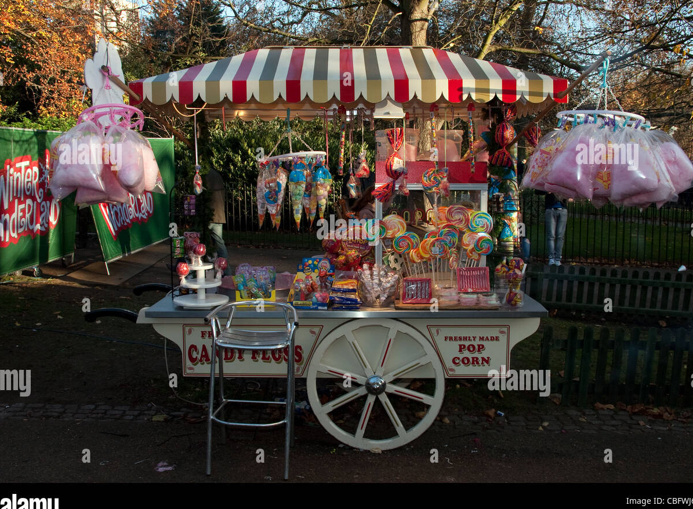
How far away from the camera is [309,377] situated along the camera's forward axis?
13.1 feet

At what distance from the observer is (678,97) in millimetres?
12288

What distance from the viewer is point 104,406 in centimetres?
483

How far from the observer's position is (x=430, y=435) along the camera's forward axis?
440cm

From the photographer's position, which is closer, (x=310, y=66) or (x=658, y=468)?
(x=658, y=468)

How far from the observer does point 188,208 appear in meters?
5.02

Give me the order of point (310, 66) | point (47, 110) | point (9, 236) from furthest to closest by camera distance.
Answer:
1. point (47, 110)
2. point (9, 236)
3. point (310, 66)

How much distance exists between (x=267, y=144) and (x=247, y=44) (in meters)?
2.48

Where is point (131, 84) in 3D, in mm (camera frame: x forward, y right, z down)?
(4660, -1754, -1391)

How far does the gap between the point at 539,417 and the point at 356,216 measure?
2.43m

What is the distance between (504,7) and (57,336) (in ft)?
39.2

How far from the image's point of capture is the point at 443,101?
514 cm

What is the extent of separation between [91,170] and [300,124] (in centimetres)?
987

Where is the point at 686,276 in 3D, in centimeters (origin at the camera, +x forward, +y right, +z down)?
(748, 449, 29)

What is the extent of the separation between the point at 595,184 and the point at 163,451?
3.59 metres

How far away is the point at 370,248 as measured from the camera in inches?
190

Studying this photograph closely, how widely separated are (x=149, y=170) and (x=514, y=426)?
3.54m

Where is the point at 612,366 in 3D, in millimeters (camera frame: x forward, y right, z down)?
(4950, 2322, 974)

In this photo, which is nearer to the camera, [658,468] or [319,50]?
[658,468]

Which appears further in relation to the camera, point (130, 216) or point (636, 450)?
point (130, 216)

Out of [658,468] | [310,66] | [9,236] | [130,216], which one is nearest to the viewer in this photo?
[658,468]

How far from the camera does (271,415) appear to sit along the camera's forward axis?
4.70m

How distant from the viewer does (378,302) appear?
4.21m
